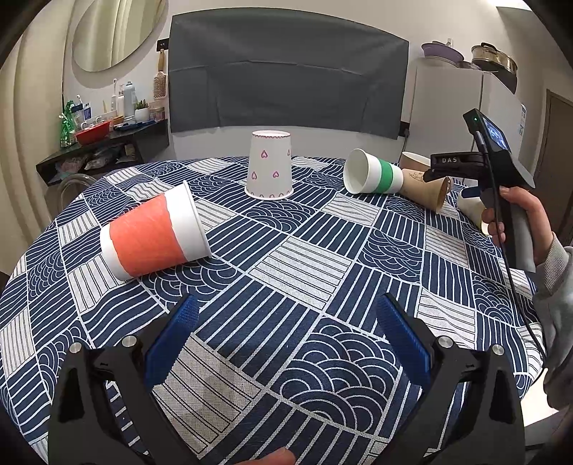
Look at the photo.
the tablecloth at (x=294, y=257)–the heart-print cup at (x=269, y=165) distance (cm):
14.0
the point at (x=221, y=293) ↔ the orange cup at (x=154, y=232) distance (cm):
7.3
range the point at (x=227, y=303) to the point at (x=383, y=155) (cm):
119.0
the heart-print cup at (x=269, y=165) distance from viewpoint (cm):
28.8
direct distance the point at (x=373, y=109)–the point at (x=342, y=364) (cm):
114.9
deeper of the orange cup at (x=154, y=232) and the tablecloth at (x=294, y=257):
tablecloth
